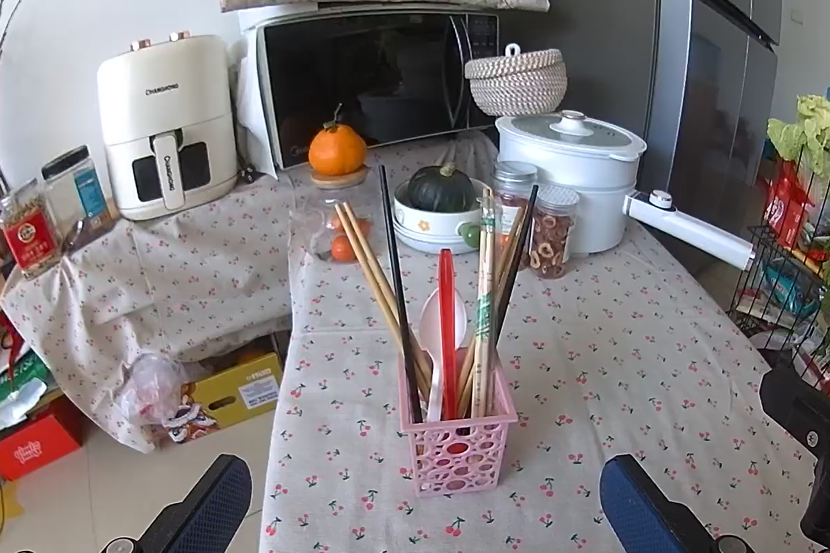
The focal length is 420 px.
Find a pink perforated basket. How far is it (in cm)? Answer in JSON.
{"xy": [454, 455], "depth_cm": 29.9}
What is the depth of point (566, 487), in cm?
33.5
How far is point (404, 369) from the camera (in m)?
0.31
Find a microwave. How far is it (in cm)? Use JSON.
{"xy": [381, 66], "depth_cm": 59.5}
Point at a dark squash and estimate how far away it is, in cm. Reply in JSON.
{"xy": [434, 189], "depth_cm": 58.5}
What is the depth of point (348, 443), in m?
0.38
